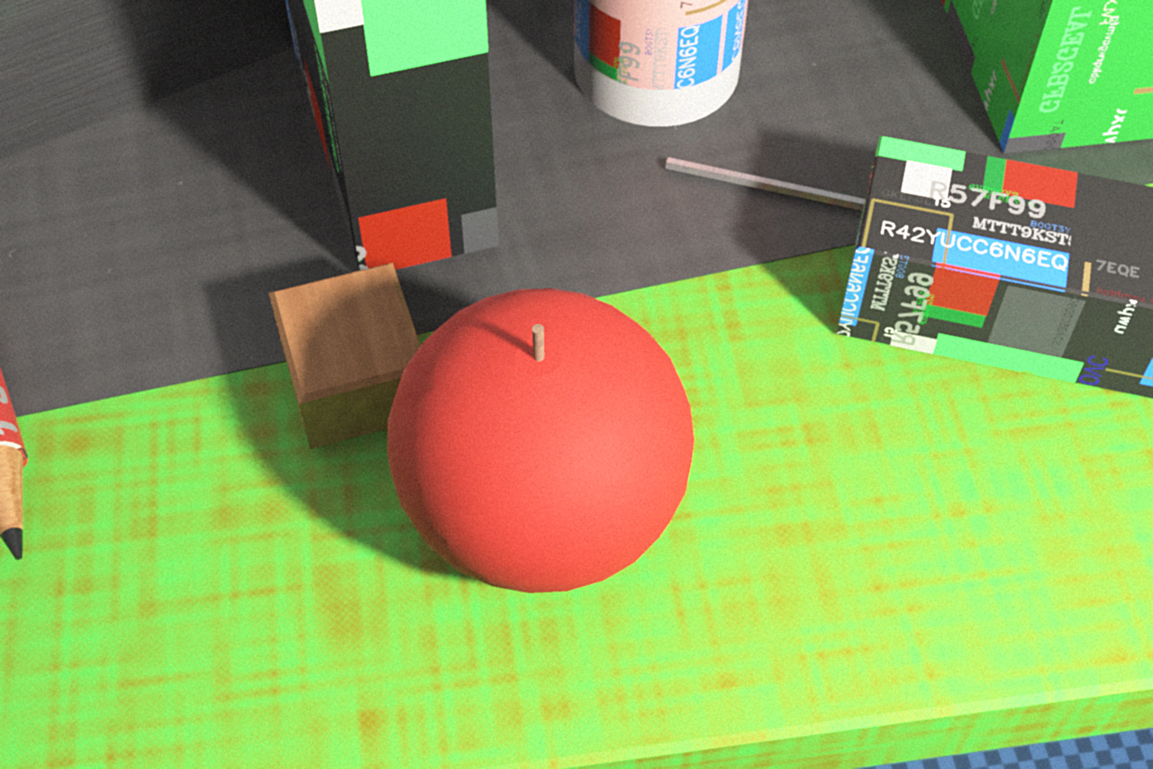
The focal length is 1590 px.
From the viewpoint of this photo, the block seen at (345, 350) is 40.1cm away.
In camera coordinates, pixel (257, 247) has a depth of 45.2cm.
Going straight from pixel (986, 199) to the block seen at (345, 350) covers 17.1cm.
